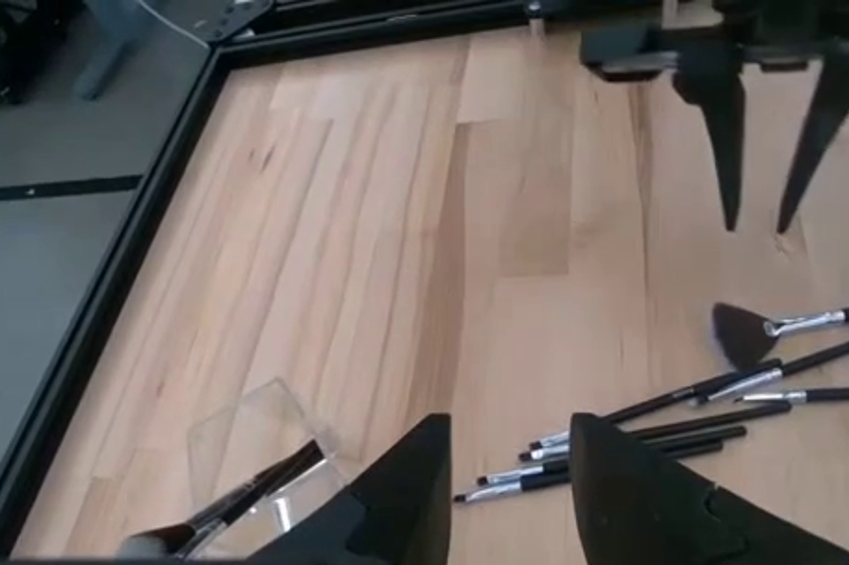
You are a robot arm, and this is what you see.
Q: From the camera's point of view, which way should the gripper move to reach the slim dark makeup brush at pixel [747, 333], left or right?
A: Right.
Q: Swiping the silver ferrule at pixel [784, 326] toward the gripper: left or right, from the camera's view?
A: Left.
Q: Starting at the middle of the photo, does the path to the silver ferrule at pixel [784, 326] head towards or away from the right border?
A: Towards.
